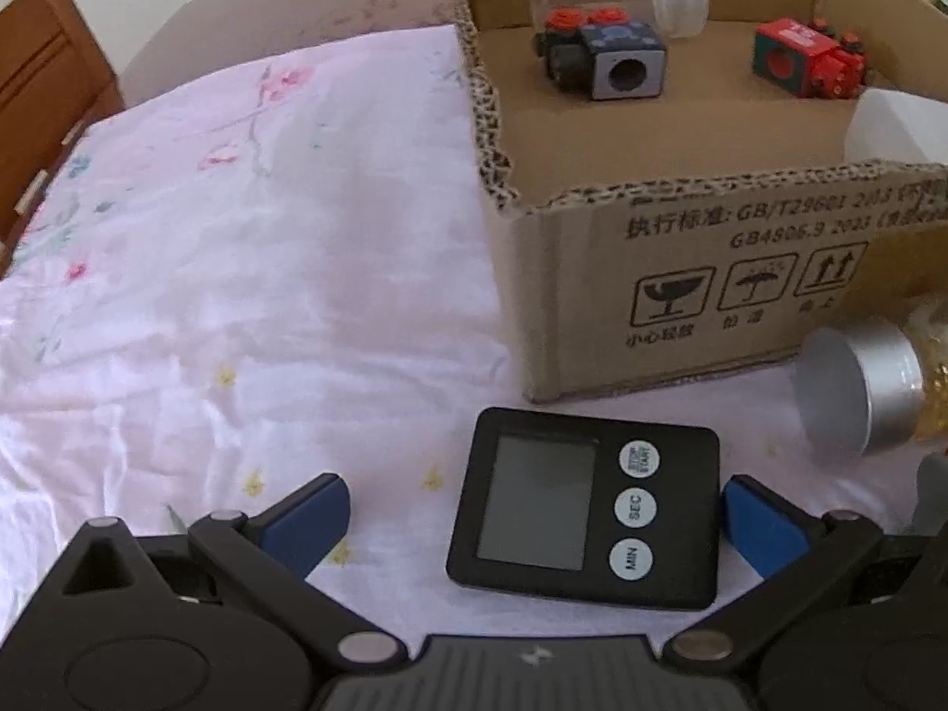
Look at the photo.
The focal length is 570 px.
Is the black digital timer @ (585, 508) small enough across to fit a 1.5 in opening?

no

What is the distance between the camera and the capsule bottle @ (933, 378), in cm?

about 12.2 cm

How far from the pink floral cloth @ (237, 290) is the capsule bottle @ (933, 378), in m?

about 0.227 m

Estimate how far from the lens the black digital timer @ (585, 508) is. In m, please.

about 0.141 m

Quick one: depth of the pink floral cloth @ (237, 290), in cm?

about 19.1 cm

